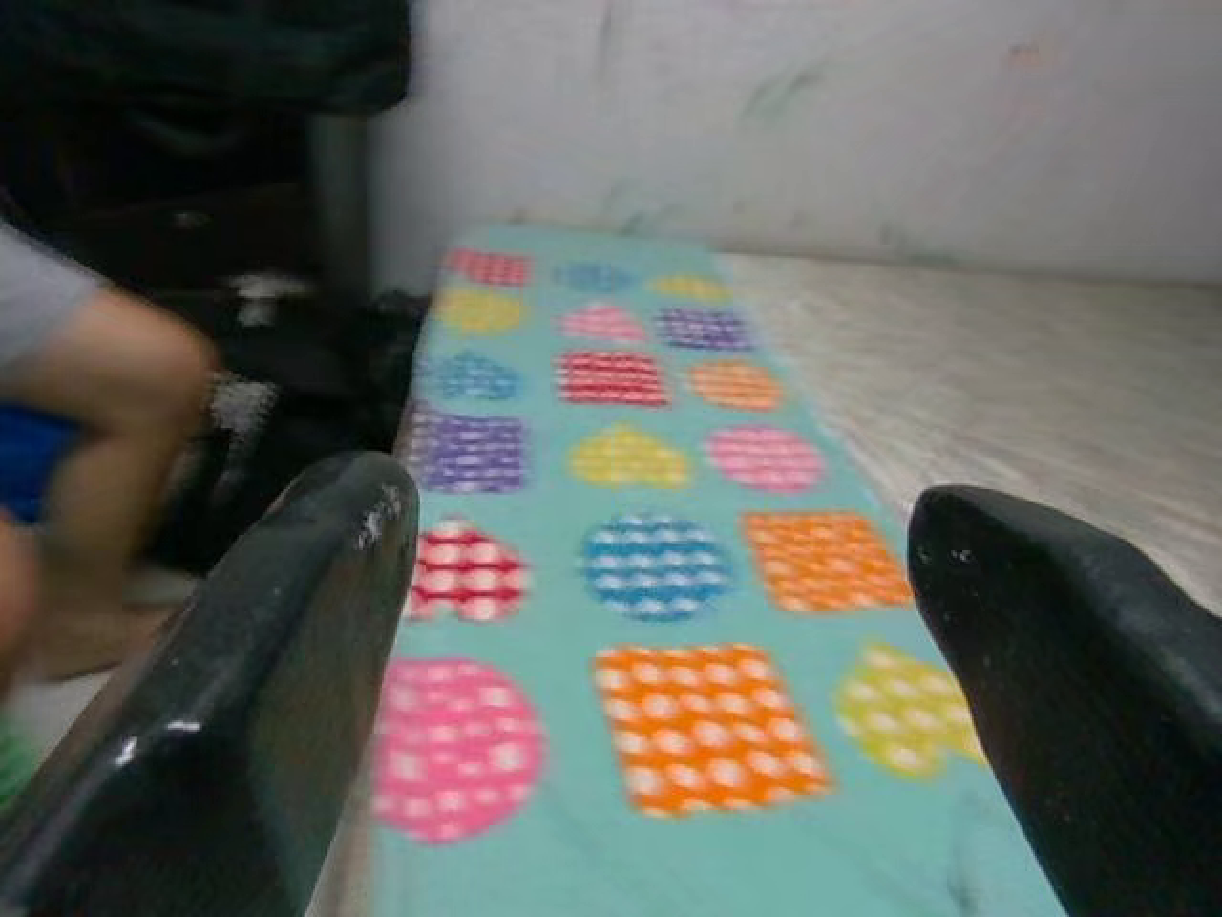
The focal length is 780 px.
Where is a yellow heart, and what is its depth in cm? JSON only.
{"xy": [621, 457], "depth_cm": 82.0}
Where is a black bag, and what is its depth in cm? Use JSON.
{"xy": [302, 56], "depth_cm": 90.2}
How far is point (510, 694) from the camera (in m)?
0.54
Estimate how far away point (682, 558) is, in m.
0.69
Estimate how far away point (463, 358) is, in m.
0.95
